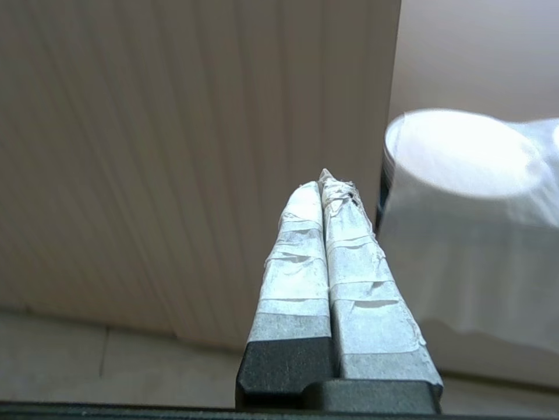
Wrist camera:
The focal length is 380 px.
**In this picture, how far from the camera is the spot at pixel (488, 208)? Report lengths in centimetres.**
52.3

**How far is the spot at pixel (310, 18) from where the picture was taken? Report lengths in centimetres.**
39.3

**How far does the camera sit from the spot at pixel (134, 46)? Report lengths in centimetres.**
45.7

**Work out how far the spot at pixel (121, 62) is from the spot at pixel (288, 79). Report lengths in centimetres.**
21.3

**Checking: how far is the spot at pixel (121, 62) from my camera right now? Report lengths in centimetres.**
47.3

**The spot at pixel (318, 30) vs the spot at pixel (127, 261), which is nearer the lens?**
spot at pixel (318, 30)

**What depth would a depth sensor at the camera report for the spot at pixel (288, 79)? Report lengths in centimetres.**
43.9

